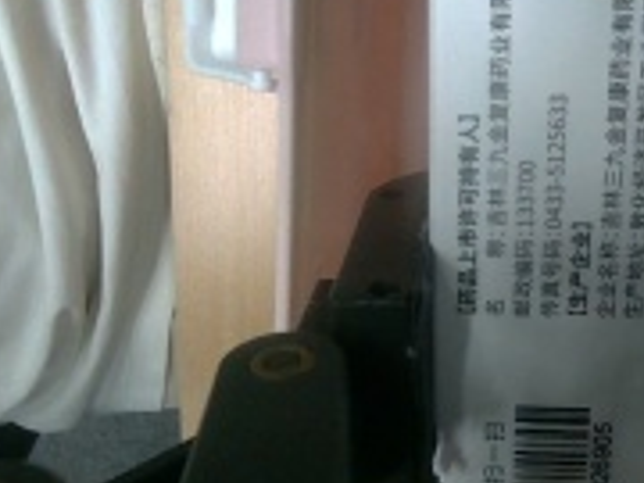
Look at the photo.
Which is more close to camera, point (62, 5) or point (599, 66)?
point (599, 66)

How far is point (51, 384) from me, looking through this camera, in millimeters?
380 mm

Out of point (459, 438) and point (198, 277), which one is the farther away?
point (198, 277)

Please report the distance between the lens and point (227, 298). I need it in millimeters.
285 mm

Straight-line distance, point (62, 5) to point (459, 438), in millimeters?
242 mm

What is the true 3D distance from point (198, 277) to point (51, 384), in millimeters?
132 mm

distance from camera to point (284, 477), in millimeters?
60 mm

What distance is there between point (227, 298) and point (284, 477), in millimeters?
227 mm

